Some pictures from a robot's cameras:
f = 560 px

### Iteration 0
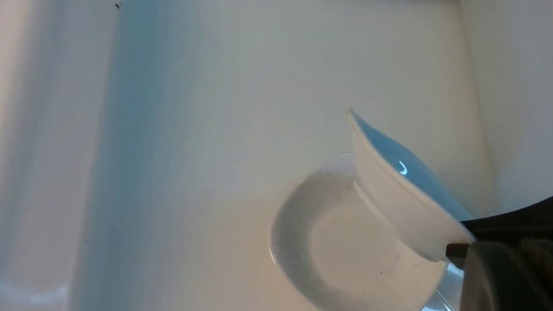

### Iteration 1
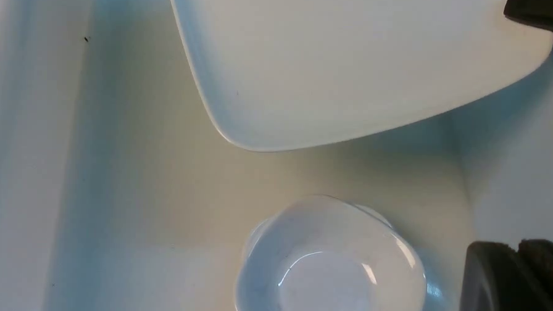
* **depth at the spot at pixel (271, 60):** 34.6 cm
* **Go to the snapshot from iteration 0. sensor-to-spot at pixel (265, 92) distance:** 49.3 cm
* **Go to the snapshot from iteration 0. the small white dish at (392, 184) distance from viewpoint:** 30.8 cm
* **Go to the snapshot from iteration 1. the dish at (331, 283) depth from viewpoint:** 43.0 cm
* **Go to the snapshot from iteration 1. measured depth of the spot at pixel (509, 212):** 41.0 cm
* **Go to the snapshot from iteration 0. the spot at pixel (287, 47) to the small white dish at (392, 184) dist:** 24.6 cm
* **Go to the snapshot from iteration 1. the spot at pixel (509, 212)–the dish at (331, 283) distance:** 14.3 cm
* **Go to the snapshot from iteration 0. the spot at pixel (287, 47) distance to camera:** 51.7 cm
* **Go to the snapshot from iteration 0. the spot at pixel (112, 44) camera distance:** 49.9 cm
